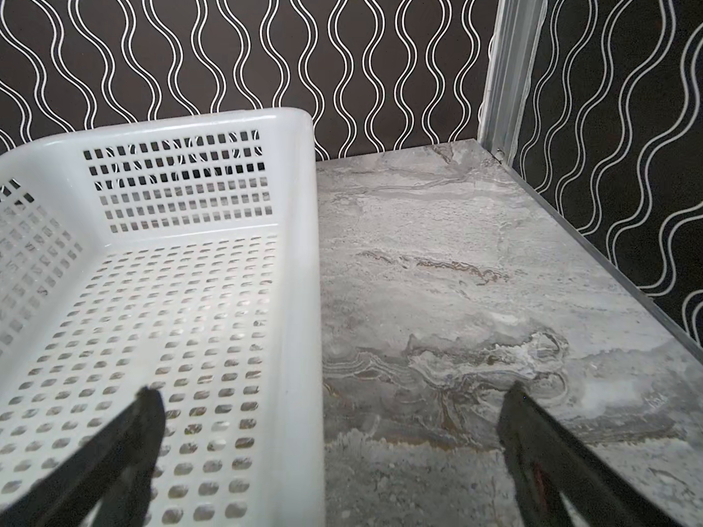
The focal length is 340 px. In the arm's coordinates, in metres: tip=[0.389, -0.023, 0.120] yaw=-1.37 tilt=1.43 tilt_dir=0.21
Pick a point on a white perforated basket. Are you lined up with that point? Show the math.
White perforated basket: at (113, 264)
Spot straight below the gripper: (331, 426)
Error right in the image ~ -0.212 m
Error up in the image ~ 0.188 m
Image right, in the arm's axes = (cos(yaw), sin(yaw)) = (cos(-1.37), sin(-1.37)) = (0.199, -0.980)
Image up, in the arm's axes = (-sin(yaw), cos(yaw)) = (0.980, 0.199)
Move = error right * image right + error up * image up = -0.212 * (0.199, -0.980) + 0.188 * (0.980, 0.199) = (0.142, 0.245) m
New position = tip + move = (0.389, -0.023) + (0.142, 0.245) = (0.531, 0.222) m
Distance to move = sqrt(0.142**2 + 0.245**2) = 0.283 m
Lined up (within 0.02 m)? 0.283 >= 0.02, so no
